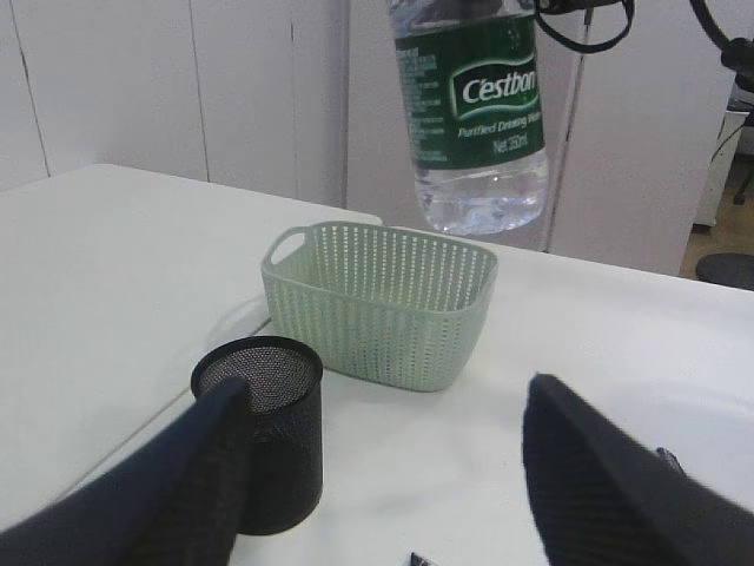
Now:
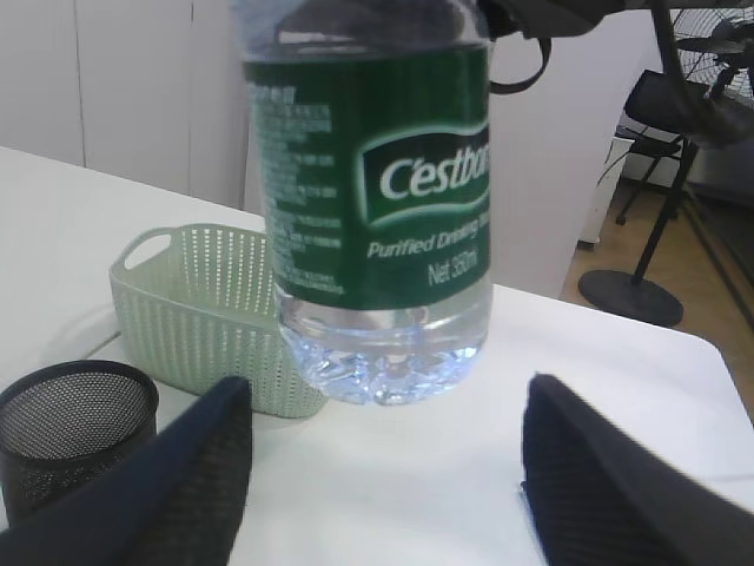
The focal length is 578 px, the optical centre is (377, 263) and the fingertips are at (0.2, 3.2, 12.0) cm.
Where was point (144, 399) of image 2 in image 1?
[309, 366]
